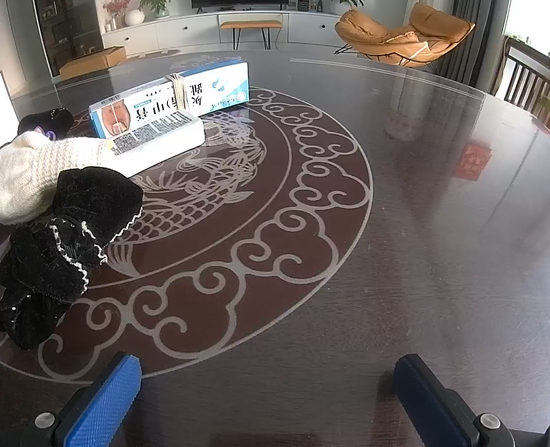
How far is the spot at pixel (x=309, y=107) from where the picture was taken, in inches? Looks like 11.5in.
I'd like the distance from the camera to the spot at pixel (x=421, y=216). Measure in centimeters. It's roughly 18.2cm from the lens.
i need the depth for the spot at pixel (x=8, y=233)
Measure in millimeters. I'd say 162mm.
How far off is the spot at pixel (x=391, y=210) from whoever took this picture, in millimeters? Somewhere near 184mm.
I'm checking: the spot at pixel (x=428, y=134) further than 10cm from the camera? Yes
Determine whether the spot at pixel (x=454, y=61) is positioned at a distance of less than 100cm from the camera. No
